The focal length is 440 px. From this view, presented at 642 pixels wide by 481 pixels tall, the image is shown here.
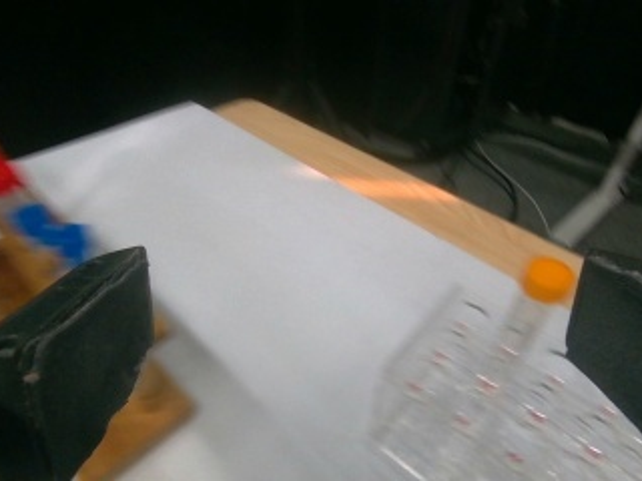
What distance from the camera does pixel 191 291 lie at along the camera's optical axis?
342mm

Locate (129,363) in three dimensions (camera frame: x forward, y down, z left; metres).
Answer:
(0.078, 0.022, 0.035)

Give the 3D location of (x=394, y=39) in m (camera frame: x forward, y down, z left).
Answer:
(1.426, -0.661, -0.240)

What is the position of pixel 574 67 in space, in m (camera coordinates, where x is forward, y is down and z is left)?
(1.832, -0.729, -1.064)

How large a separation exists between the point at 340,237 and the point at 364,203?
0.193ft

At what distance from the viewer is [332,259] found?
37.5cm

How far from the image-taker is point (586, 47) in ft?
5.802

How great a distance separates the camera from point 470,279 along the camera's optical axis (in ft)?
1.181

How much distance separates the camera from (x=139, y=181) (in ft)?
1.499

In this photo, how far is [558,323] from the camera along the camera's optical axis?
32.6 cm

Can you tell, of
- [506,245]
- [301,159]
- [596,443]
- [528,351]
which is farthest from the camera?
[301,159]

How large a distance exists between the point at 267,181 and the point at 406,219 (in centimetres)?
15.1

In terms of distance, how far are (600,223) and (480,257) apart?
1.308 m

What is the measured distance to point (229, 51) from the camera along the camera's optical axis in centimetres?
143.2

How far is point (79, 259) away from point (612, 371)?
212mm

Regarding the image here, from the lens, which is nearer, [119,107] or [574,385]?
[574,385]

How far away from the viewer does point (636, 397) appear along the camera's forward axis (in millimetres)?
72

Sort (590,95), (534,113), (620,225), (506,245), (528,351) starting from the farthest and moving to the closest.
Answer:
(534,113)
(590,95)
(620,225)
(506,245)
(528,351)

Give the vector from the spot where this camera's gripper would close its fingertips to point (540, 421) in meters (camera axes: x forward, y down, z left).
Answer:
(0.082, 0.074, -0.091)

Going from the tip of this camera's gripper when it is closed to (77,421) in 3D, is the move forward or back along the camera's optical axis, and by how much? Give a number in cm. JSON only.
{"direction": "back", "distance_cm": 4.9}

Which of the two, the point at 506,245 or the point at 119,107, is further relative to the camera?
the point at 119,107

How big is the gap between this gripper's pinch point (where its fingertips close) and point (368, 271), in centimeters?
25.5

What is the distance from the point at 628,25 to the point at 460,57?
28.62 inches

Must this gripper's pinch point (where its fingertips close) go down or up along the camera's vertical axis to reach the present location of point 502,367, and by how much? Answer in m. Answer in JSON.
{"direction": "down", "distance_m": 0.056}

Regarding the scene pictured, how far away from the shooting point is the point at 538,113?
2022 millimetres

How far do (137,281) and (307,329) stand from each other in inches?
9.69

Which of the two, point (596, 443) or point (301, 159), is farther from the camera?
point (301, 159)
